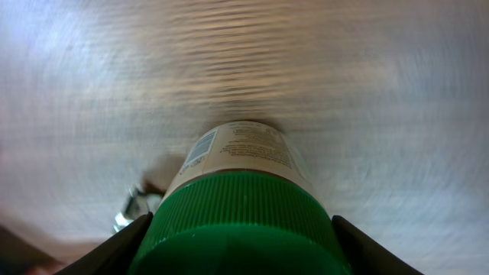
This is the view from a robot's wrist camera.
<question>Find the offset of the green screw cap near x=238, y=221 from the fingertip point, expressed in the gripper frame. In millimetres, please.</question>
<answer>left by 1 / up by 30 / back by 28</answer>
